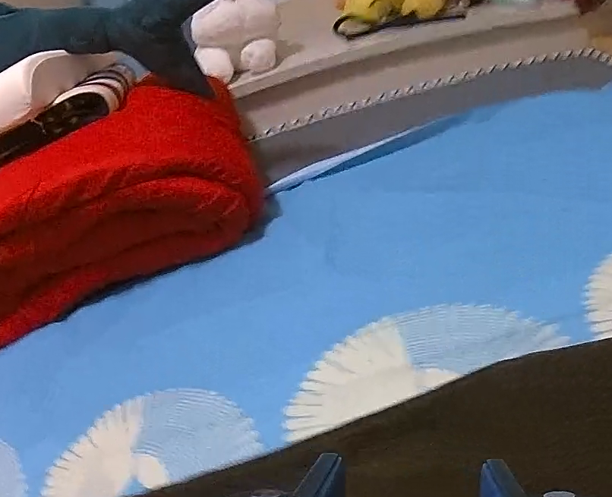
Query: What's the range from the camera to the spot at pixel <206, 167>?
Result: 32.5 inches
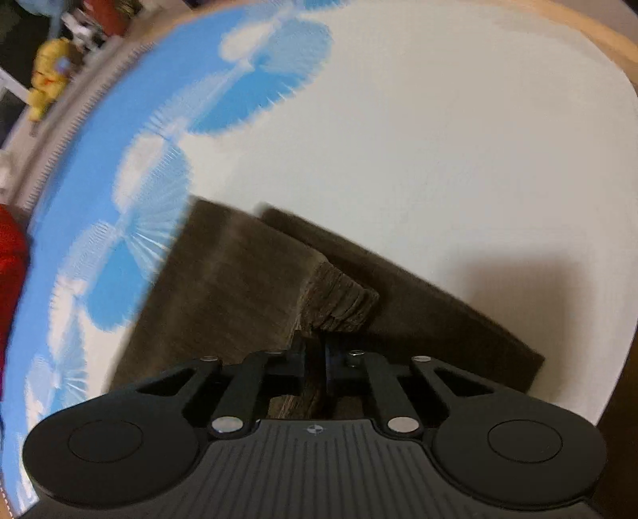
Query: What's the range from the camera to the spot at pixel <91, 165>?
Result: 19.0 inches
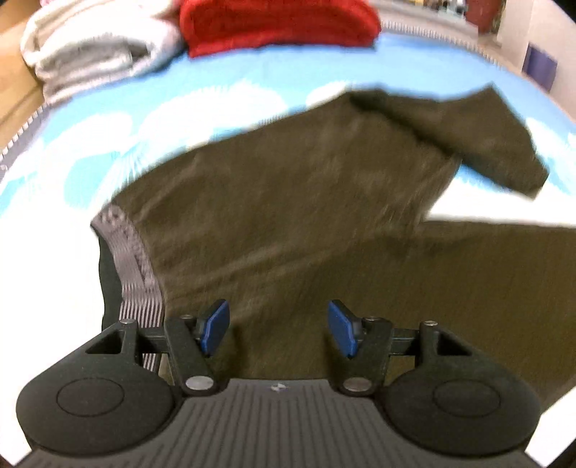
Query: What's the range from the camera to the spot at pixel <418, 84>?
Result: 19.7 inches
